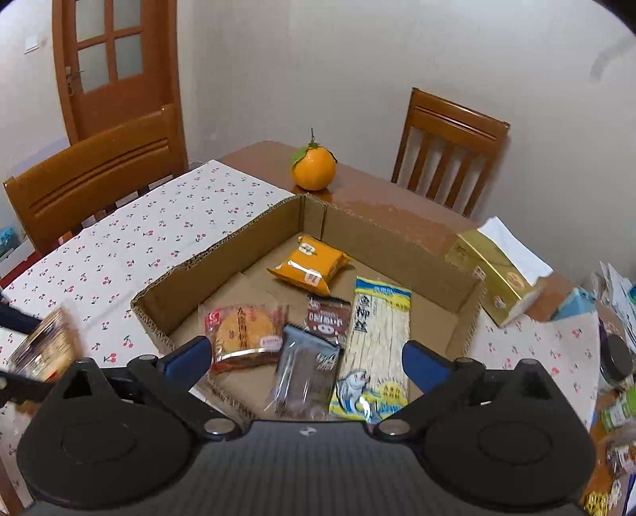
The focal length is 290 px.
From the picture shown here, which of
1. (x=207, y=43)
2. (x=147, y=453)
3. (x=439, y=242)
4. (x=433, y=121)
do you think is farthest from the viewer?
(x=207, y=43)

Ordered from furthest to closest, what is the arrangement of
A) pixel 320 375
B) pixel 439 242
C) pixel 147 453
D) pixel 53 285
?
pixel 439 242, pixel 53 285, pixel 320 375, pixel 147 453

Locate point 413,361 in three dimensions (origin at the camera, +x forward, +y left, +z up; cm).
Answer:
(12.1, -4.7, -4.0)

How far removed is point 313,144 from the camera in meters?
0.474

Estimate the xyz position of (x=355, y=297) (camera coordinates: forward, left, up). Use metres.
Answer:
(0.318, -0.052, -0.028)

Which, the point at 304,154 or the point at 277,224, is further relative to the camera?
the point at 304,154

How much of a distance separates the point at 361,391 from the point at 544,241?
46.32 inches

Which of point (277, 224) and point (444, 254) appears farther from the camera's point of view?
point (444, 254)

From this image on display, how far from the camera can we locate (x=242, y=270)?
1.122ft

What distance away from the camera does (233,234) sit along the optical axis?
11.95 inches

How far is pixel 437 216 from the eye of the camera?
1.647 ft

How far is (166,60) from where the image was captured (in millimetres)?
1378

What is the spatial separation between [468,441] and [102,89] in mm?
2089

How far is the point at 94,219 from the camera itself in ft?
1.574

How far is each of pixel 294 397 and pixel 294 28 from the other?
1.465m

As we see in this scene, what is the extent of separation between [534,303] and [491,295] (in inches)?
4.78

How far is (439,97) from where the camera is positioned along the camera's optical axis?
859mm

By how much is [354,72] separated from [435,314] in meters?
1.139

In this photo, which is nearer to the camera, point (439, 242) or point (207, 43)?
point (439, 242)

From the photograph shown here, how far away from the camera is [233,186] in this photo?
1.671 feet

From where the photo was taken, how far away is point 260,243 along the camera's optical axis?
13.69 inches

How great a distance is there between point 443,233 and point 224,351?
398mm

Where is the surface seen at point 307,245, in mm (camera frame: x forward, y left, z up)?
(341, 1, 31)
